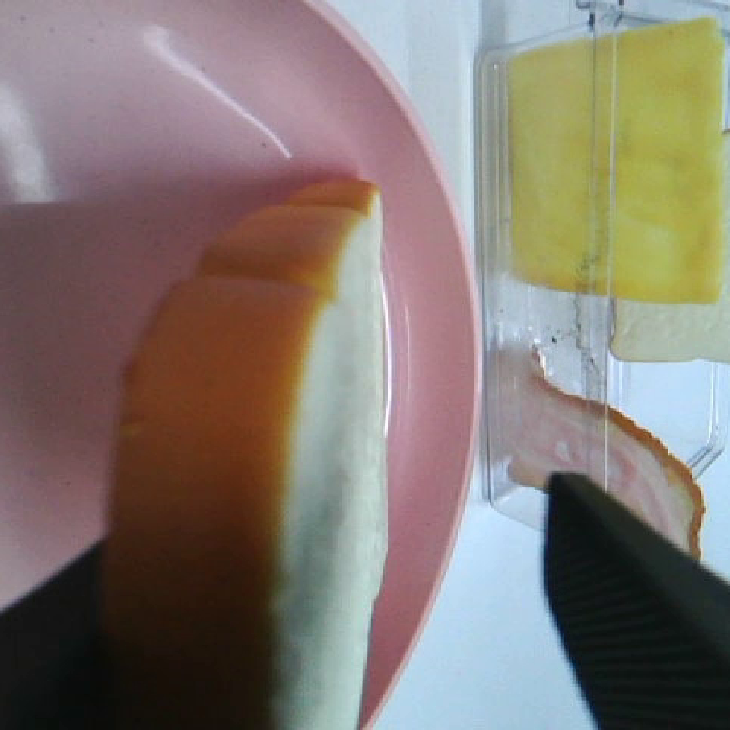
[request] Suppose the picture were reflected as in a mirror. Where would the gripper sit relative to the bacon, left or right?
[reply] right
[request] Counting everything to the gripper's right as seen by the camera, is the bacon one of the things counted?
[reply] yes
